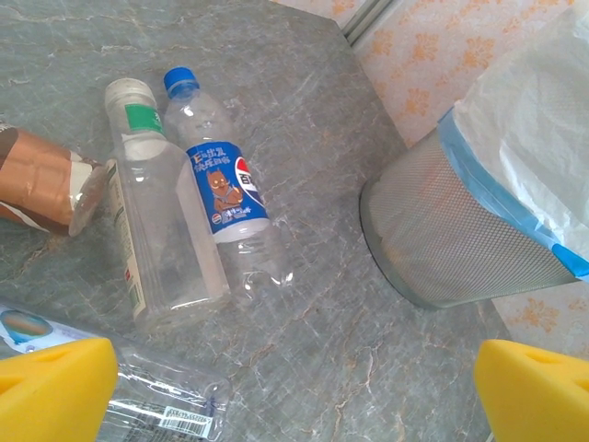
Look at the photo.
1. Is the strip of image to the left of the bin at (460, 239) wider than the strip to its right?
yes
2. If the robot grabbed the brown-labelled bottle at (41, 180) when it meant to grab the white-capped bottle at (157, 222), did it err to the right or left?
left
